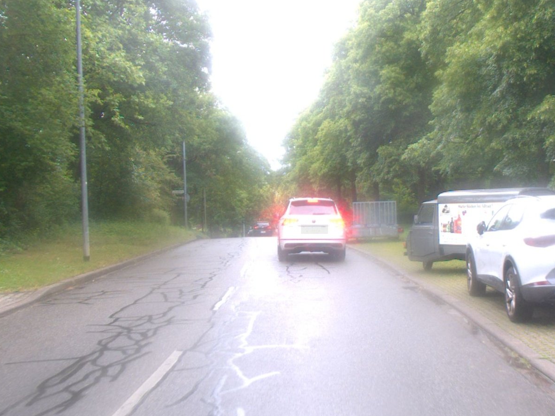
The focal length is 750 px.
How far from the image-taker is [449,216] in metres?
15.3

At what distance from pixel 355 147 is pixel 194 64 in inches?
723

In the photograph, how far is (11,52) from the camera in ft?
67.8

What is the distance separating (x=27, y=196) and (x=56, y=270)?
19.7 ft

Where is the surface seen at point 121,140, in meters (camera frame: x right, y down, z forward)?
(-7.08, -2.95, 35.29)

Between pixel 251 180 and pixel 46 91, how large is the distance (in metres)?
53.8

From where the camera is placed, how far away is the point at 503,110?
18.2 metres

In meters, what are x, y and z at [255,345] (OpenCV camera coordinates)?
(-0.23, 1.41, 8.19)

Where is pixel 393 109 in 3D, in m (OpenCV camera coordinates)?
(6.50, -5.25, 41.65)

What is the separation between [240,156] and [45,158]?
49001mm

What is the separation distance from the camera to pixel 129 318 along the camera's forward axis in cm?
1087

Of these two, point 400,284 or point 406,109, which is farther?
point 406,109

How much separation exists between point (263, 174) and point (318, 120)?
727 inches

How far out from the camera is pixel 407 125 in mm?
41282

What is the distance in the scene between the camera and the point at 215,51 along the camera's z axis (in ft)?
99.7

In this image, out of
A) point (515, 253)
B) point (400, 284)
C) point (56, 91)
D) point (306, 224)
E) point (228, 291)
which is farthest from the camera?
point (56, 91)

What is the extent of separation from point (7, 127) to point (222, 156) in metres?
50.9

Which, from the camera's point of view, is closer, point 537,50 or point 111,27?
point 537,50

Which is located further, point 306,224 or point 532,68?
point 306,224

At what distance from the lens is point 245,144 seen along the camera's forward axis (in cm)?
6723

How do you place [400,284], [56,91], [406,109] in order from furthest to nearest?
[406,109] > [56,91] > [400,284]

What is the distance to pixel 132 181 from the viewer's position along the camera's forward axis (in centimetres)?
3733

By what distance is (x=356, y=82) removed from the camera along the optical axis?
139 feet
